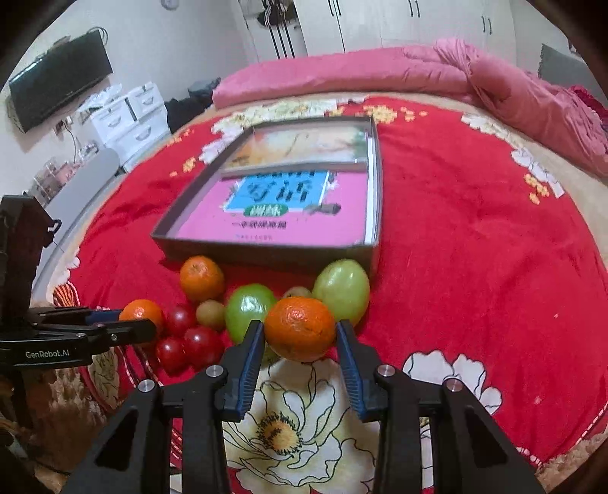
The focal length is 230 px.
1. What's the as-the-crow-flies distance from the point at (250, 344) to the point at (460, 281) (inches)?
Somewhere around 6 in.
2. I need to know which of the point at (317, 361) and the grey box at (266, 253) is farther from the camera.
The grey box at (266, 253), it's more distant.
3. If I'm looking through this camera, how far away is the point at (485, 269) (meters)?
The depth is 0.15 m.
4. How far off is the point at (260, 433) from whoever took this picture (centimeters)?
The point at (260, 433) sits about 12 cm away.
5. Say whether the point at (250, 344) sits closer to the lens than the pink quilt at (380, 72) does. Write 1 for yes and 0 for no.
1
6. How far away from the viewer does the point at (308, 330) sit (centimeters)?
Around 11 cm.
